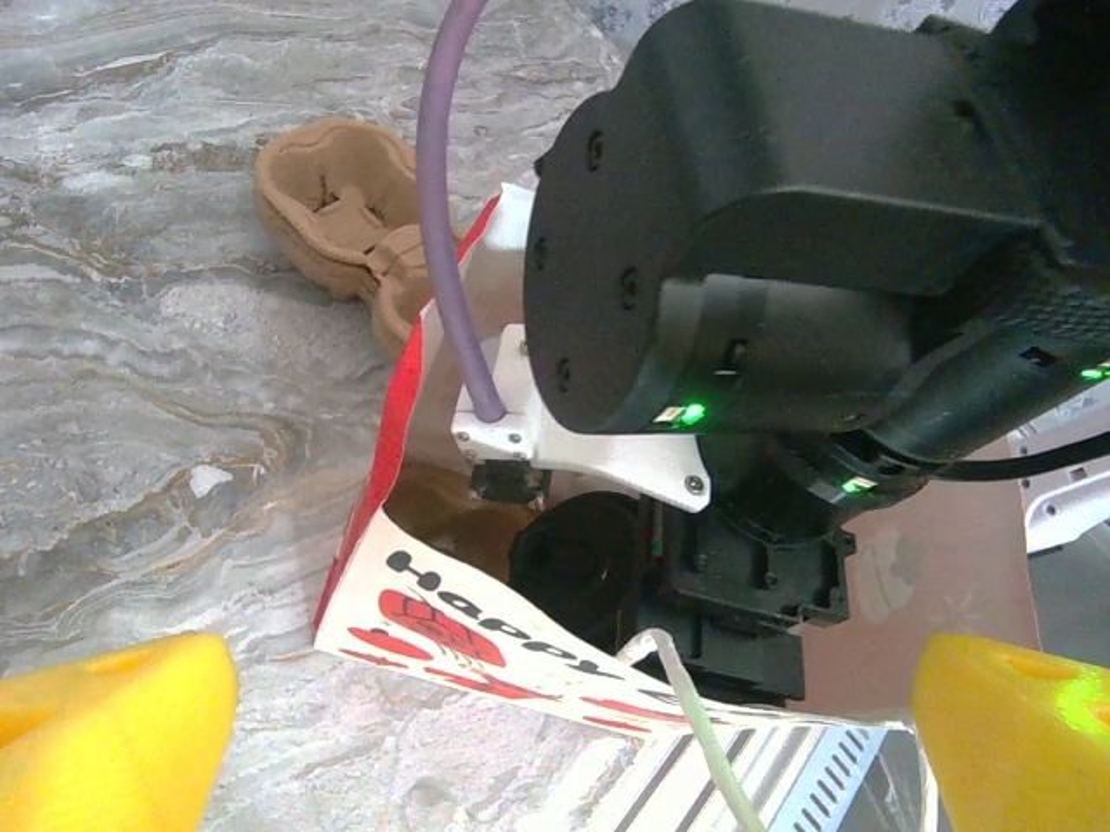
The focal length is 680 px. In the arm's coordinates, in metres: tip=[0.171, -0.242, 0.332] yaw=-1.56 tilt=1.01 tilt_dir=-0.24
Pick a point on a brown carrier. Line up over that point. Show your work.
Brown carrier: at (339, 217)
Where the gripper would land: (345, 766)
Gap right in the image ≈ -0.061 m
Gap up in the image ≈ 0.330 m
Image right, in the arm's axes = (cos(yaw), sin(yaw)) = (cos(-1.56), sin(-1.56)) = (0.011, -1.000)
Image up, in the arm's axes = (-sin(yaw), cos(yaw)) = (1.000, 0.011)
Move = gap right × image right + gap up × image up = -0.061 × (0.011, -1.000) + 0.330 × (1.000, 0.011) = (0.329, 0.065) m
Target = tip + move = (0.171, -0.242) + (0.329, 0.065) = (0.500, -0.177) m
Length of the move = √(0.329² + 0.065²) = 0.335 m
Lined up before the move (within 0.02 m)? 0.335 ≥ 0.02, so no
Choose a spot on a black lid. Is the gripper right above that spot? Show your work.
Black lid: at (581, 565)
Where the gripper would land: (345, 766)
Gap right in the image ≈ 0.092 m
Gap up in the image ≈ 0.090 m
Image right, in the arm's axes = (cos(yaw), sin(yaw)) = (cos(-1.56), sin(-1.56)) = (0.011, -1.000)
Image up, in the arm's axes = (-sin(yaw), cos(yaw)) = (1.000, 0.011)
Move = gap right × image right + gap up × image up = 0.092 × (0.011, -1.000) + 0.090 × (1.000, 0.011) = (0.091, -0.091) m
Target = tip + move = (0.171, -0.242) + (0.091, -0.091) = (0.262, -0.333) m
Length of the move = √(0.091² + (-0.091)²) = 0.129 m
Lined up (within 0.02 m)? 0.129 ≥ 0.02, so no
